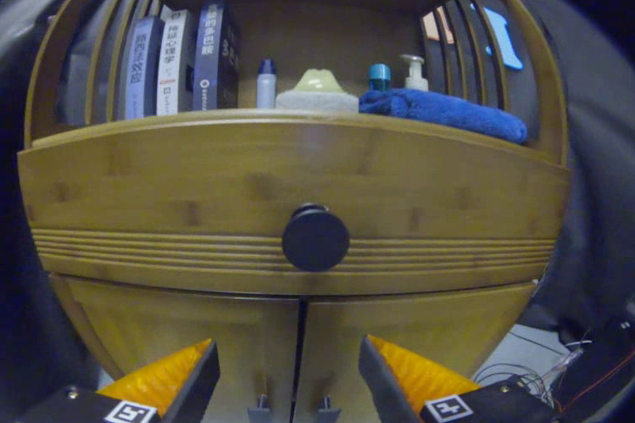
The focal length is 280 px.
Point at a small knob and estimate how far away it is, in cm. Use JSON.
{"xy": [314, 235], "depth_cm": 14.1}
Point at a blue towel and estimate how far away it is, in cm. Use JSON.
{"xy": [420, 105], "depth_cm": 20.7}
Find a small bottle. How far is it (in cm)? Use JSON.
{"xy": [266, 80], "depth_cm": 36.6}
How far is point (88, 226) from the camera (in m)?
0.178
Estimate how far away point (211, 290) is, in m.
0.201
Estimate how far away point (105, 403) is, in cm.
6.2
